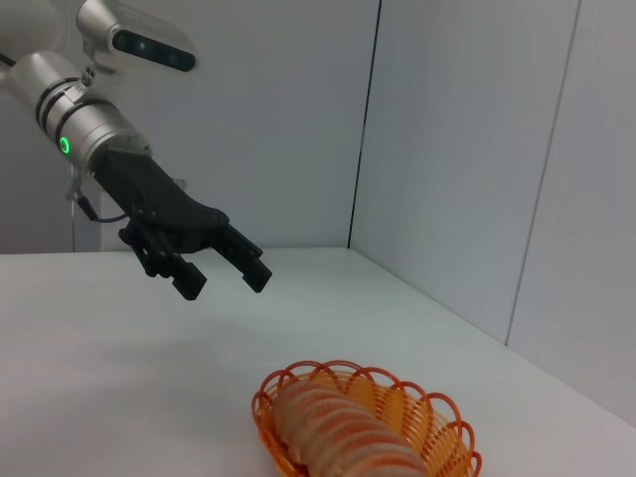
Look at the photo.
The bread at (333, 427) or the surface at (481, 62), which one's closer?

the bread at (333, 427)

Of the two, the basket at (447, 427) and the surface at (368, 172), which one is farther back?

the surface at (368, 172)

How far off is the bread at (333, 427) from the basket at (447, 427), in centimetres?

roughly 9.4 cm

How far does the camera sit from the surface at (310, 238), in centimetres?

roughly 96.4 cm

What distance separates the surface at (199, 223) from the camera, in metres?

roughly 0.412 m

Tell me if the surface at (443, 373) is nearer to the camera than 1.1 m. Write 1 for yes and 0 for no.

1

